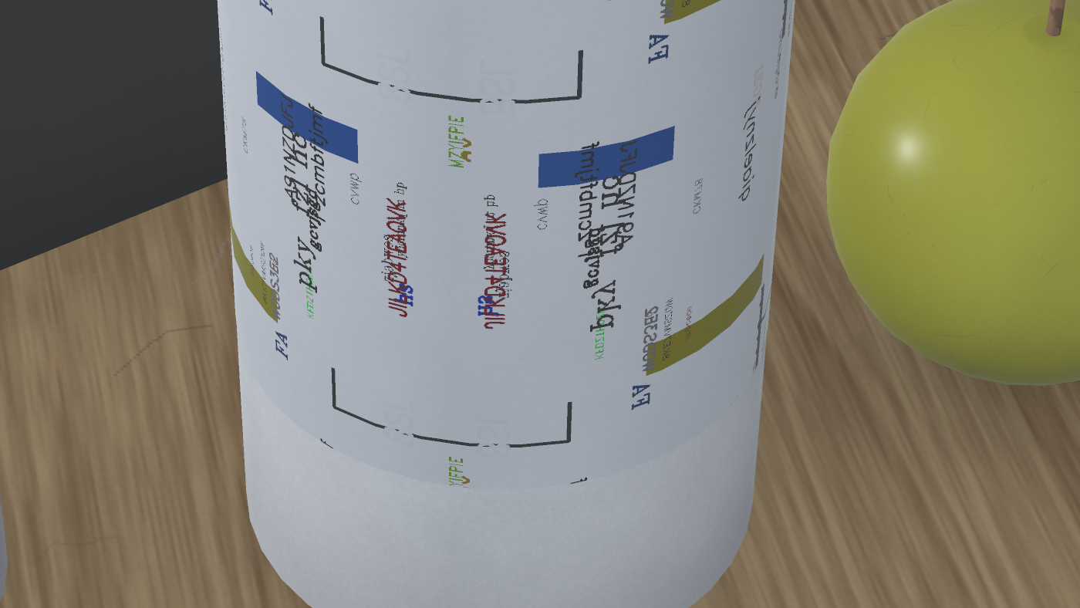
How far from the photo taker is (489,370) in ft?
1.599

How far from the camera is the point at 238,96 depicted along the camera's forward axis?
0.486 metres

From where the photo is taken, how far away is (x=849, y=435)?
22.56 inches

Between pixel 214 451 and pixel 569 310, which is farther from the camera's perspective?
pixel 214 451

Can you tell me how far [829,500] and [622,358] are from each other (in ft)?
0.273

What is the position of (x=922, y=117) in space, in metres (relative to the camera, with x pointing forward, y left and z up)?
(0.549, -0.065, 0.032)

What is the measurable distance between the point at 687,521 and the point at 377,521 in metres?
0.051

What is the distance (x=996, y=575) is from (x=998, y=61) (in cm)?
8.7

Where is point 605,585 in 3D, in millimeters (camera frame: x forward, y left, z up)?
(522, -11, -45)

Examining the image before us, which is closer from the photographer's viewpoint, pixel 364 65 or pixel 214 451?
pixel 364 65

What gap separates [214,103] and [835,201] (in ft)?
0.405

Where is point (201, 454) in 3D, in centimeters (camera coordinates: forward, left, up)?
(56.6, 5.9, -2.6)

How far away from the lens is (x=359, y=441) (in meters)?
0.505

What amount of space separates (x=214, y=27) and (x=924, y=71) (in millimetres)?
136

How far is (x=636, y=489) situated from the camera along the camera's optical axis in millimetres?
511

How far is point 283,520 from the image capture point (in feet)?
1.748

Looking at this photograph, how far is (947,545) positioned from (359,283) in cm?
12.7

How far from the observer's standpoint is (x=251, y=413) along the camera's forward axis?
1.741 ft

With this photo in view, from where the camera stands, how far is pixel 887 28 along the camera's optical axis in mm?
668

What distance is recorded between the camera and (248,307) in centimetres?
51.3
